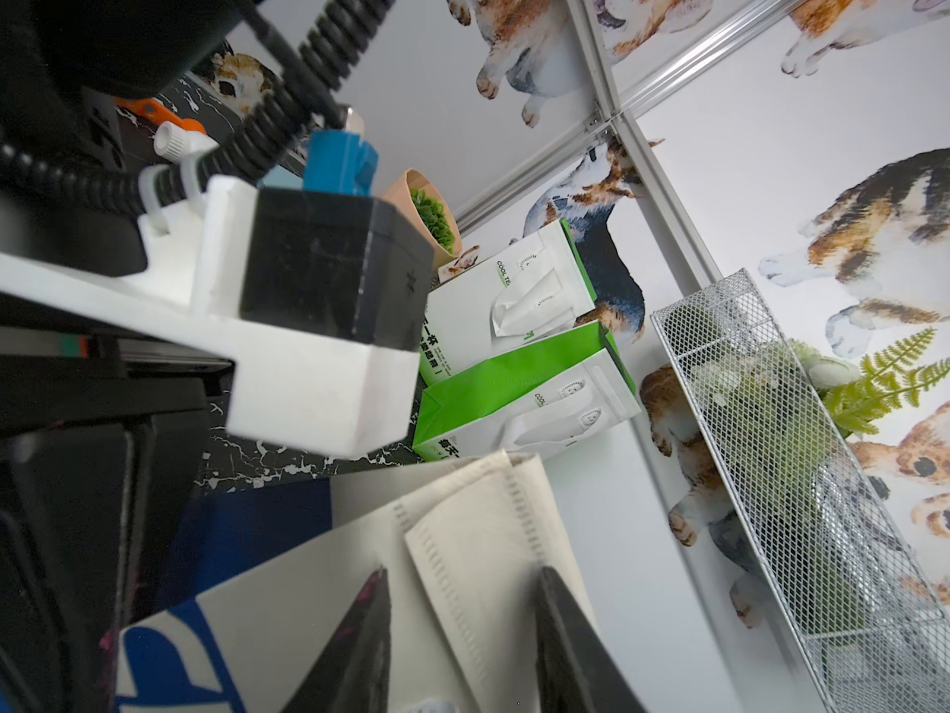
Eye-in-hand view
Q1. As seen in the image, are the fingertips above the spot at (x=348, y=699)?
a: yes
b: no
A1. a

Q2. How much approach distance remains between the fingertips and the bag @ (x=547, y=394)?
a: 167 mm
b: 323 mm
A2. b

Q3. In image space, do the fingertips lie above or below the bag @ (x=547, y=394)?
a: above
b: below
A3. b

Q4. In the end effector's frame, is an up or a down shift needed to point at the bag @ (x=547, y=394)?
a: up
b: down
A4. b

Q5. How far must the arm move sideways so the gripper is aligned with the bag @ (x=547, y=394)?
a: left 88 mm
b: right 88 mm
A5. b

